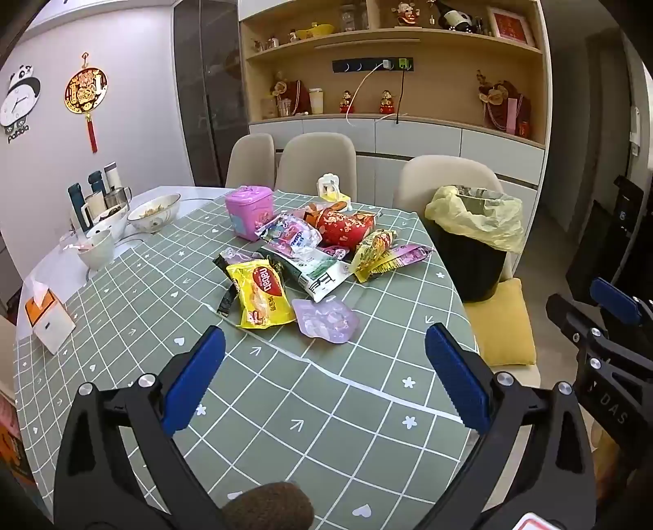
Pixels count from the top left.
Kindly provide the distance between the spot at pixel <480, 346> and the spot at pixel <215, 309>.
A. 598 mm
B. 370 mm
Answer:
A
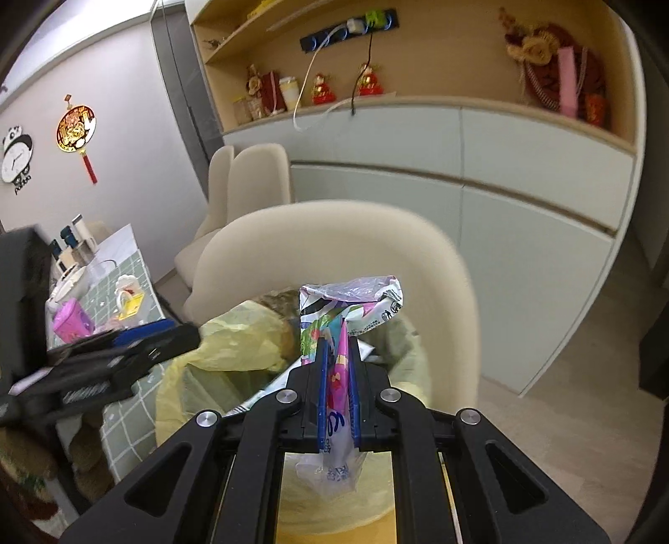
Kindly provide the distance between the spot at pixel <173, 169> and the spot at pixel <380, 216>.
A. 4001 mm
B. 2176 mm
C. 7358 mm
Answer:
B
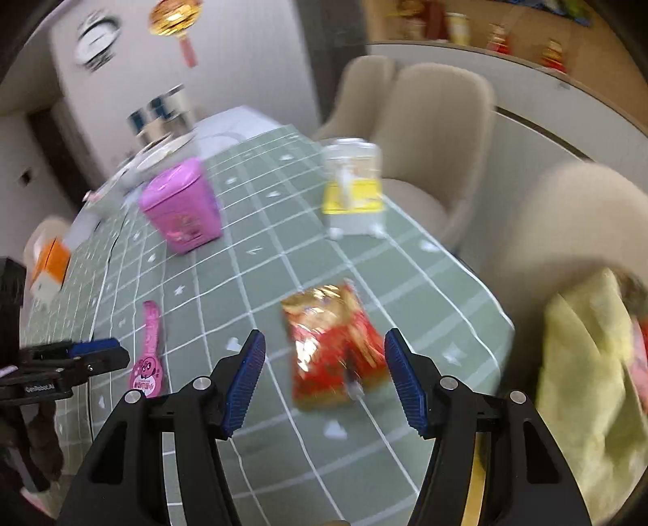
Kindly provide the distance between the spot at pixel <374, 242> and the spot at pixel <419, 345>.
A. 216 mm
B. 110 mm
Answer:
B
